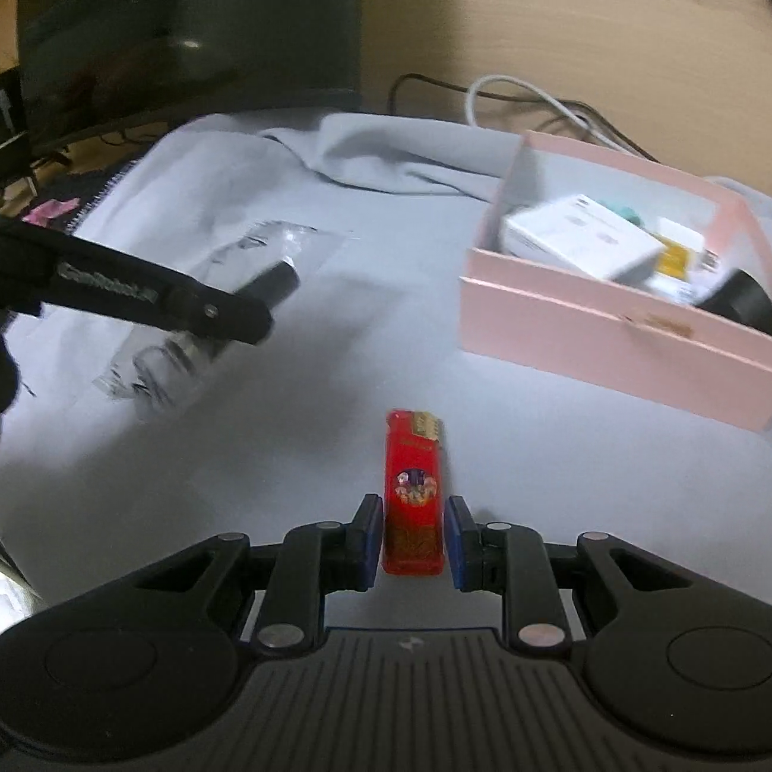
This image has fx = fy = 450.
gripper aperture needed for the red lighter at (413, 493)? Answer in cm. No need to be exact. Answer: 2 cm
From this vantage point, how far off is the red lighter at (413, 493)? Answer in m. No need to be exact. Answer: 0.16 m
